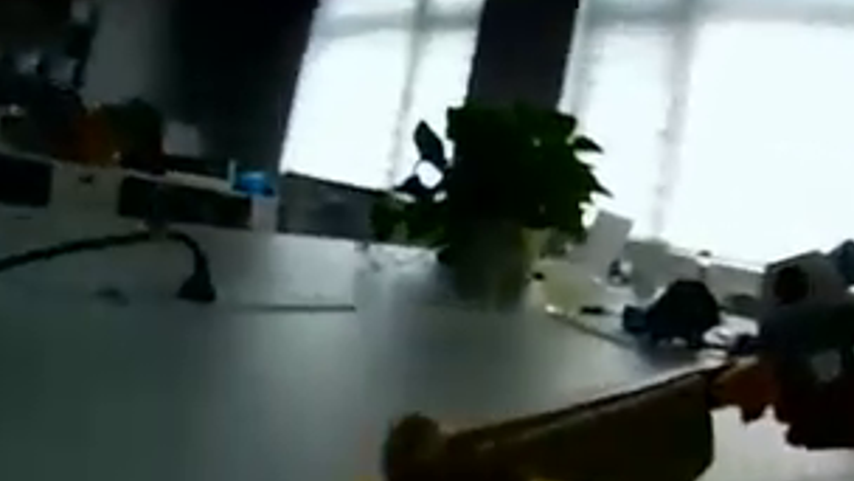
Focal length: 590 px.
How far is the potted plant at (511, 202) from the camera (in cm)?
117.7
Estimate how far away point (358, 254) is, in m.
1.213
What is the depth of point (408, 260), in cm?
131.8
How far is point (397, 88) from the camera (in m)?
3.670
